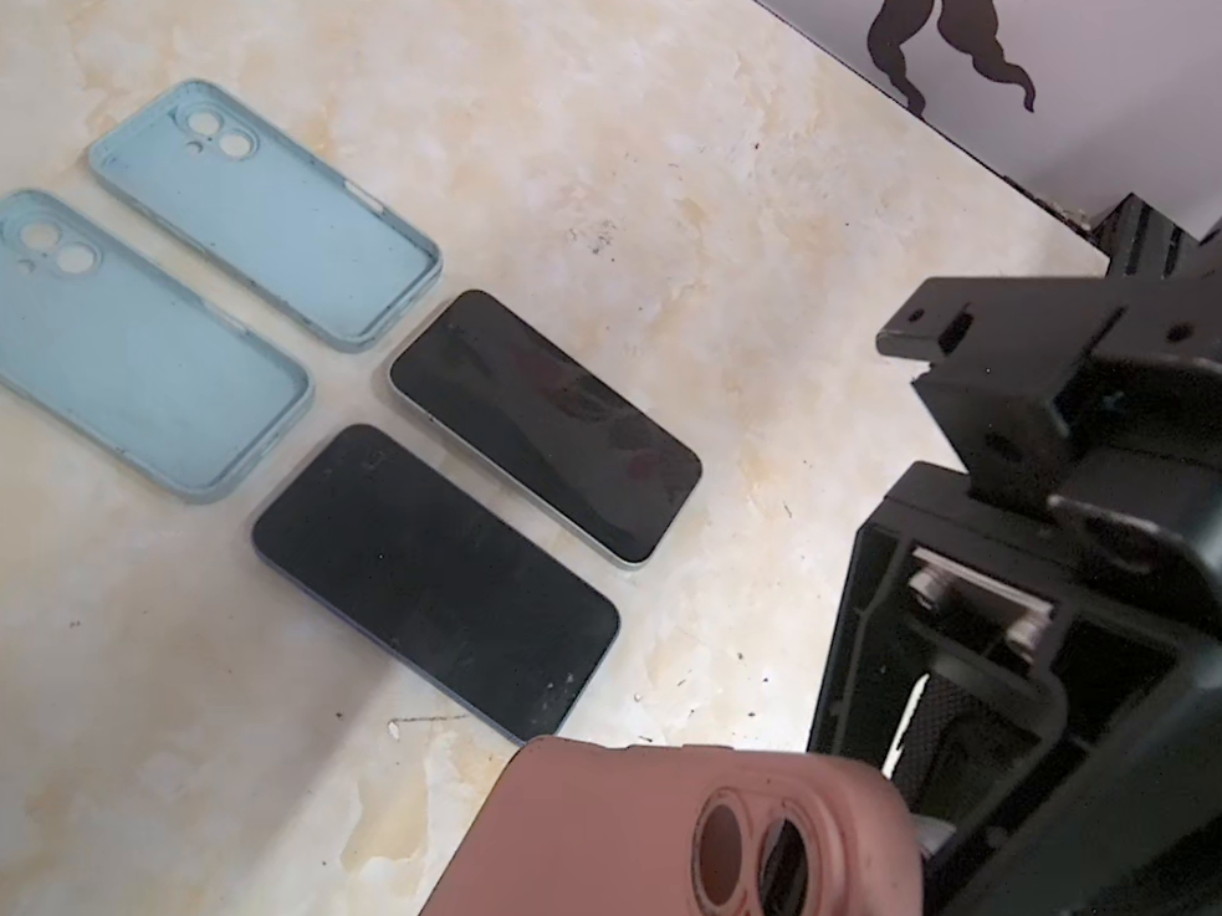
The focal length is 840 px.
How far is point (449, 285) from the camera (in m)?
0.426
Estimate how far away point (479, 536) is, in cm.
37.0
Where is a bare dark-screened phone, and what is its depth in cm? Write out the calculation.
Location: (388, 543)
Edges: (297, 476), (582, 688)
Span in the image = sqrt((582 - 297)**2 + (688 - 476)**2) = 355 px
Real span ~ 14.7 cm
Depth = focal length * real span / span in the image = 840 * 14.7 / 355 = 34.8 cm
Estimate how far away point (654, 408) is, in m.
0.436
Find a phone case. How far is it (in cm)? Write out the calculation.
Location: (239, 192)
Edges: (133, 115), (405, 309)
Span in the image = sqrt((405 - 133)**2 + (309 - 115)**2) = 334 px
Real span ~ 15.5 cm
Depth = focal length * real span / span in the image = 840 * 15.5 / 334 = 39.0 cm
